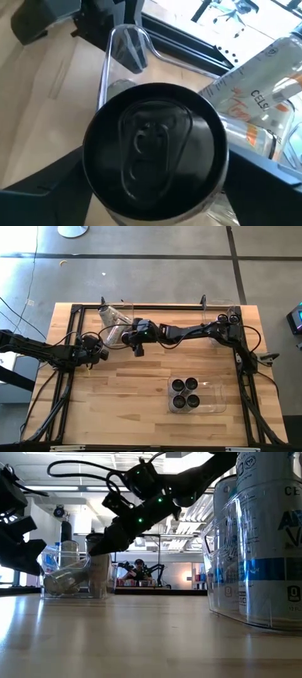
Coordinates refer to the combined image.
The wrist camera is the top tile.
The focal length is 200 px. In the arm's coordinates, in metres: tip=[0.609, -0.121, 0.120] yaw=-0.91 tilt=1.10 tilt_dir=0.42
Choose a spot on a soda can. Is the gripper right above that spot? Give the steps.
Soda can: at (155, 150)
Where the gripper would land: (158, 147)
Gap right in the image ≈ -0.014 m
Gap up in the image ≈ -0.017 m
Image right, in the arm's axes = (cos(yaw), sin(yaw)) = (cos(-0.91), sin(-0.91)) = (0.614, -0.790)
Image up, in the arm's axes = (-sin(yaw), cos(yaw)) = (0.790, 0.614)
Move = gap right × image right + gap up × image up = -0.014 × (0.614, -0.790) + (-0.017) × (0.790, 0.614) = (-0.022, 0.001) m
Goal = tip + move = (0.609, -0.121) + (-0.022, 0.001) = (0.587, -0.120) m
Distance to move = √((-0.022)² + 0.001²) = 0.022 m
Lined up (within 0.02 m)? 0.022 ≥ 0.02, so no
